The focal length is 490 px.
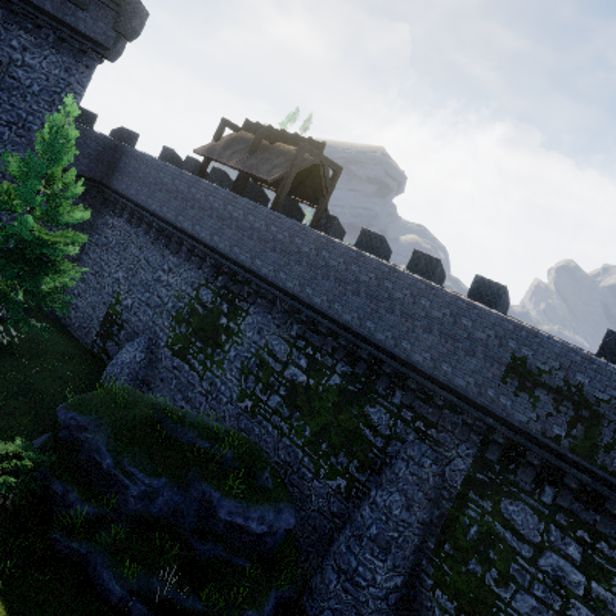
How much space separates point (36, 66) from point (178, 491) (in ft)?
64.6

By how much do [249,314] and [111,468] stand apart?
7.83 metres

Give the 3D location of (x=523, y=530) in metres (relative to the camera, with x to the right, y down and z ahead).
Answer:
(5.77, 5.81, 13.51)

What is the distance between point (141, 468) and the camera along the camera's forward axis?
1493 centimetres

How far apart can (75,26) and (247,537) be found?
2233 cm

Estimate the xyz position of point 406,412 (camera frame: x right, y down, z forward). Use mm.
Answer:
(3209, 3223, 15964)

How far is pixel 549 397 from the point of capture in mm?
12934

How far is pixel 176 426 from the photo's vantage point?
648 inches

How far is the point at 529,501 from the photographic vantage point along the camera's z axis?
13469 mm

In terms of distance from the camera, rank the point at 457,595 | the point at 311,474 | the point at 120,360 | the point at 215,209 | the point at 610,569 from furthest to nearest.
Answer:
the point at 120,360 → the point at 215,209 → the point at 311,474 → the point at 457,595 → the point at 610,569

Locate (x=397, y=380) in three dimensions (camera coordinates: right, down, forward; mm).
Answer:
(2995, 2275, 16296)

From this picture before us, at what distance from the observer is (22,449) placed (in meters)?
15.2

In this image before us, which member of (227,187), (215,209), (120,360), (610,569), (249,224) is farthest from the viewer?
(227,187)

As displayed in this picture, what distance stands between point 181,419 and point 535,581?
11.0m

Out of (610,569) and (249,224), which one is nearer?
(610,569)

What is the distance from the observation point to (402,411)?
52.7 ft

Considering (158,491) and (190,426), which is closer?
(158,491)

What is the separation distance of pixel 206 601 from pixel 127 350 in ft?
42.9

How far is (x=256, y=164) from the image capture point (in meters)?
22.0

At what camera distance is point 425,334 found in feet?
50.3

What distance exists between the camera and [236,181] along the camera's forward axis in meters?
23.2

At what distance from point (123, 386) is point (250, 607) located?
884 centimetres

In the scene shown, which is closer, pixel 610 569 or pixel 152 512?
pixel 610 569
